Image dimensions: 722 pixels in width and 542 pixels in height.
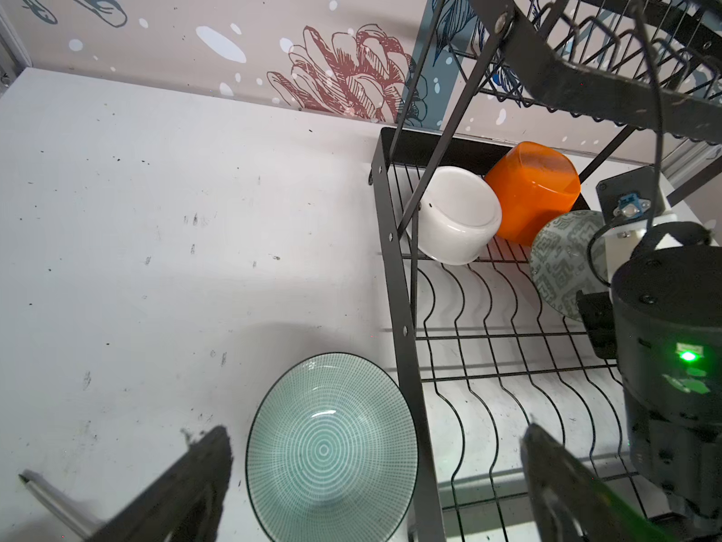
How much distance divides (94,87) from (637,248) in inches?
23.96

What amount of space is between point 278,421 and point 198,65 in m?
0.488

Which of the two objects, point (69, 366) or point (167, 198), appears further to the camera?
point (167, 198)

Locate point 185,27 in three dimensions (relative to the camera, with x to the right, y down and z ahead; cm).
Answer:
(-23.9, -31.2, 42.2)

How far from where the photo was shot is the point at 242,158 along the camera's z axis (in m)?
0.404

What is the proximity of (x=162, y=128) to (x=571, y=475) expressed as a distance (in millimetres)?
501

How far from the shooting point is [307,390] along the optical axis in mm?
227

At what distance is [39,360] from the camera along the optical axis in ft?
0.836

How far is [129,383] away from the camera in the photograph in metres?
0.259

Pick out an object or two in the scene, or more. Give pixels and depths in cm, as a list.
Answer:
- dish rack [404,329]: 26.3 cm
- white bowl [456,216]: 32.0 cm
- green-ringed bowl [327,450]: 23.0 cm
- table [131,235]: 32.1 cm

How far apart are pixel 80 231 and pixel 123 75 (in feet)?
0.919

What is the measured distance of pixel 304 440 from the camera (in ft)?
0.738

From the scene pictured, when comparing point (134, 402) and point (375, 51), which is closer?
point (134, 402)

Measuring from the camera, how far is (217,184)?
37.5cm

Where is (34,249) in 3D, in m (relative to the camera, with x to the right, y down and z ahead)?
(-0.302, -0.019, 0.297)

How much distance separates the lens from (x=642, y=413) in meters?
0.159

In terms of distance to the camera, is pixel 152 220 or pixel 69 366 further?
pixel 152 220

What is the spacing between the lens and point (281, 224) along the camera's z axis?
364 mm
